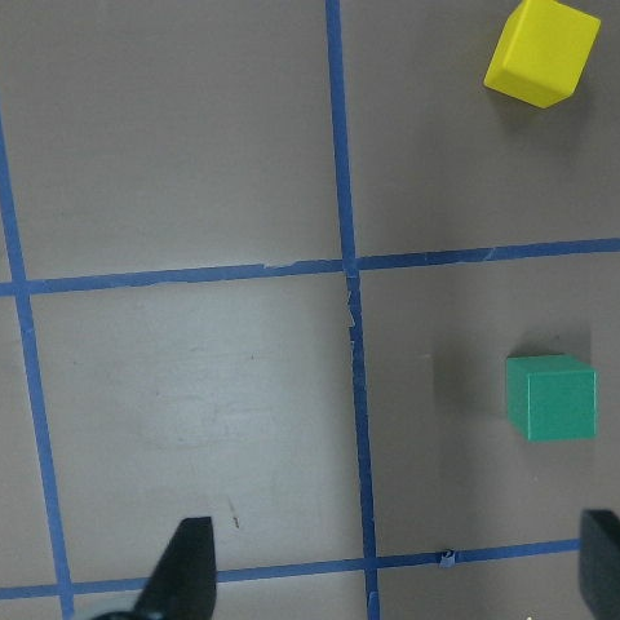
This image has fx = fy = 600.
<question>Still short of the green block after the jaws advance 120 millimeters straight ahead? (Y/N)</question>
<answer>Y</answer>
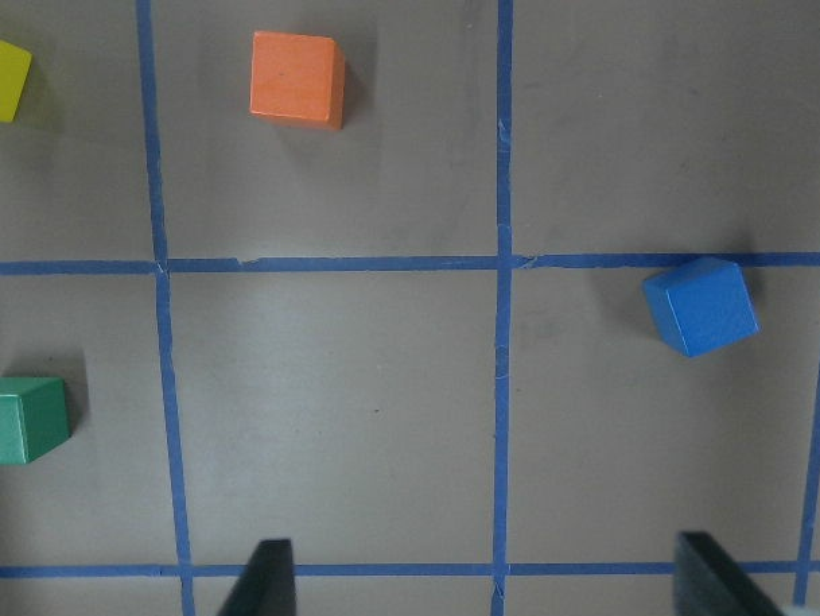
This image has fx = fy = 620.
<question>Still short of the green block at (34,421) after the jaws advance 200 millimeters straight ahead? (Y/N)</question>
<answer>Y</answer>
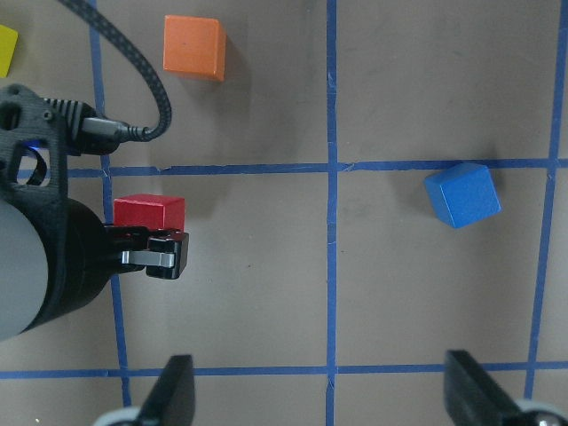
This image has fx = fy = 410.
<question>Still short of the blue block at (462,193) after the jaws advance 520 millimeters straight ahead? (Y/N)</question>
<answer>N</answer>
